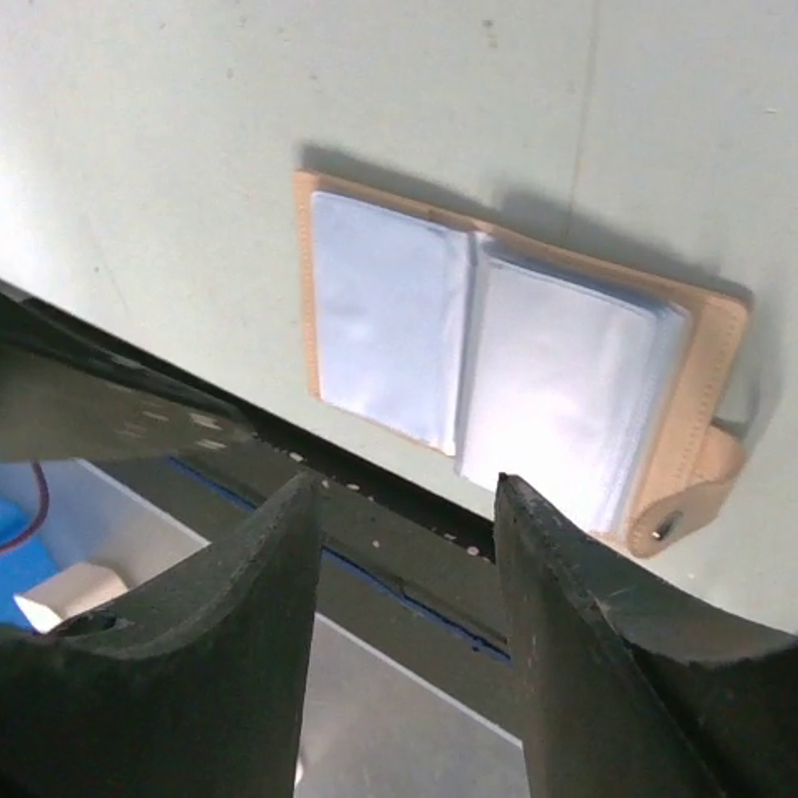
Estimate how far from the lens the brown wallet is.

22.2 cm.

